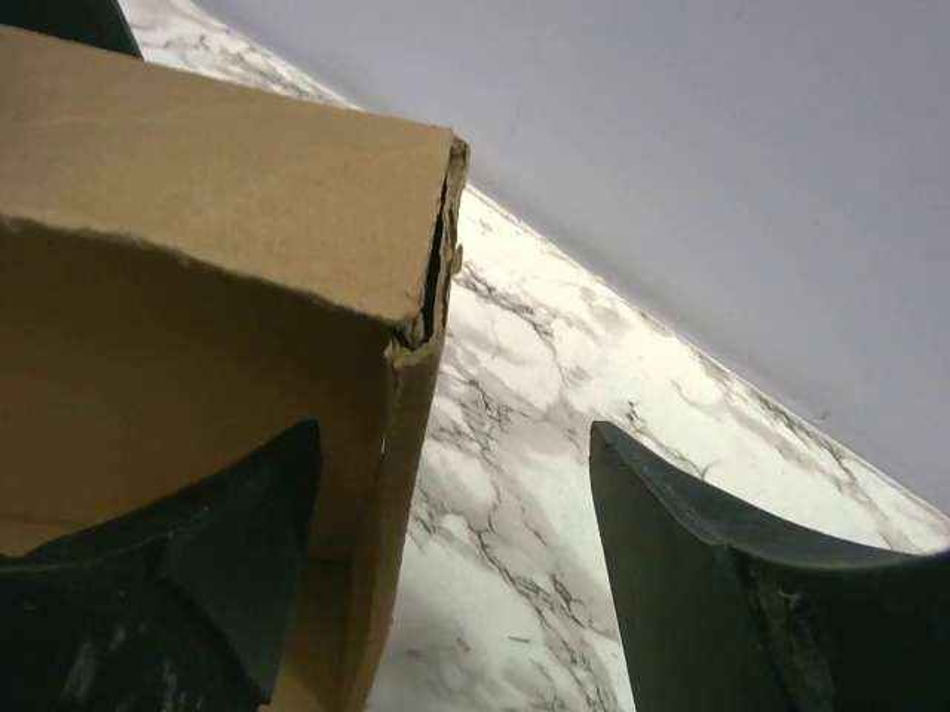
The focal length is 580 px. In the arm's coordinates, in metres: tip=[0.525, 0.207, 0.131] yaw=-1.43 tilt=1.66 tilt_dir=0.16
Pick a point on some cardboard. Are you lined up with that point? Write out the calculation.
Cardboard: at (226, 252)
Spot straight below the gripper: (392, 609)
Offset right in the picture ≈ -0.044 m
Offset up in the picture ≈ -0.032 m, ignoring height (the point only appears above the landing spot because of the viewpoint)
Picture right, in the arm's axes = (cos(yaw), sin(yaw)) = (cos(-1.43), sin(-1.43)) = (0.140, -0.990)
Picture up, in the arm's axes = (-sin(yaw), cos(yaw)) = (0.990, 0.140)
Move = offset right × picture right + offset up × picture up = -0.044 × (0.140, -0.990) + (-0.032) × (0.990, 0.140) = (-0.038, 0.039) m
Target = tip + move = (0.525, 0.207) + (-0.038, 0.039) = (0.487, 0.246) m
Length of the move = √((-0.038)² + 0.039²) = 0.054 m
Lined up (within 0.02 m)? 0.054 ≥ 0.02, so no
